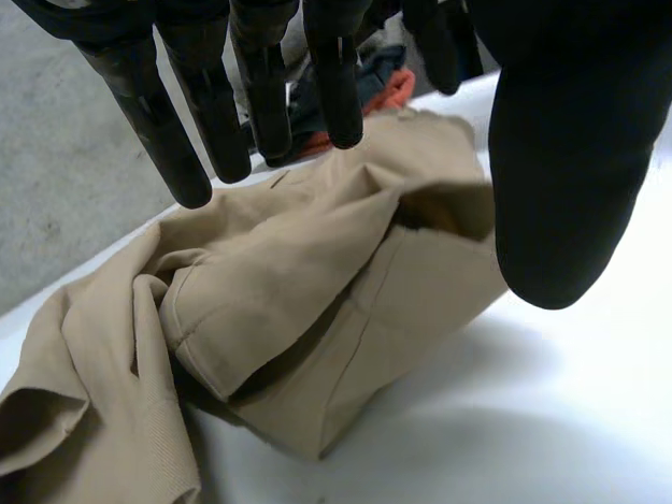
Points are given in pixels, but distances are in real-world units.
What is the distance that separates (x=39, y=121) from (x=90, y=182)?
0.375ft

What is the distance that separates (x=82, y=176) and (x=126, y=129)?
12.3 centimetres

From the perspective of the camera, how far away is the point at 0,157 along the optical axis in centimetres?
62.8

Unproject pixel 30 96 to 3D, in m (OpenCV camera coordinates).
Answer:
(-0.481, -0.246, 0.663)

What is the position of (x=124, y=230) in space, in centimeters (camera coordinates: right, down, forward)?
(-38.4, -3.9, 76.3)

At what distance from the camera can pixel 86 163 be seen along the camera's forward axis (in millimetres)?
720

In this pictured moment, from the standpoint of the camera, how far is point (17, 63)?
25.70 inches

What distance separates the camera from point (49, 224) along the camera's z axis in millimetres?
672

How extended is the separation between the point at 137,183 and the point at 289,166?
1.086ft

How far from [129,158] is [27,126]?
0.523ft

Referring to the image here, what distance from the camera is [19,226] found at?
0.64 metres

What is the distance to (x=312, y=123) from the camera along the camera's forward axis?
0.58 meters

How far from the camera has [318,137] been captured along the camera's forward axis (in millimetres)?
612

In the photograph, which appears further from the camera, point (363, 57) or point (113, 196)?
point (113, 196)

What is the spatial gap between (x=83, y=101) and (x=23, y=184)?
0.583 ft

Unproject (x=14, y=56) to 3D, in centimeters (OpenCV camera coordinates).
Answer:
(-49.5, -30.2, 65.0)

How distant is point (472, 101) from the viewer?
0.54 meters

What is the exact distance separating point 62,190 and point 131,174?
122mm

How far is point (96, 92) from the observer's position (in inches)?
29.05
